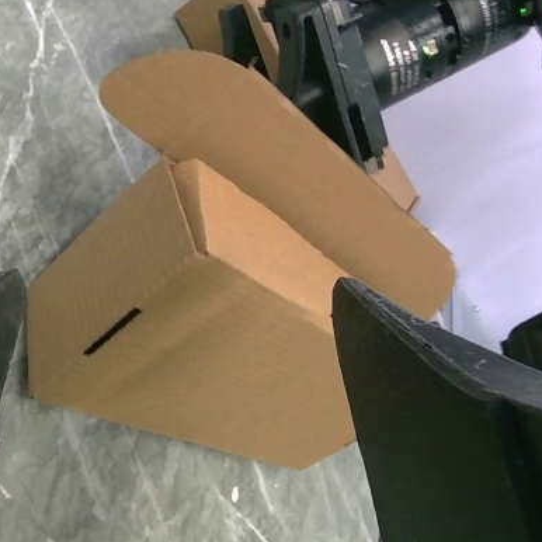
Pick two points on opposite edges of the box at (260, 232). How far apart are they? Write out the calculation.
Real size ≈ 15.7 cm
Endpoints: (187, 439), (302, 115)
Size in pixels = sqrt((302 - 187)^2 + (439 - 115)^2) = 344 px
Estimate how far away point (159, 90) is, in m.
0.21
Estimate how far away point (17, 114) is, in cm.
28.8
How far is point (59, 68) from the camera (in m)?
0.33
